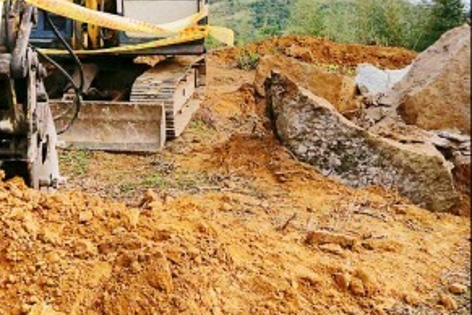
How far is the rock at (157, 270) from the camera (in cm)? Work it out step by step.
Opposite edges: (155, 252), (165, 294)
Real size ≈ 15.0 cm
Apparent size = √((165 − 155)² + (294 − 252)²) = 43 px
Focal length ≈ 710 px
Depth = focal length × real size ÷ apparent size = 710 × 15.0 ÷ 43 = 247.7 cm
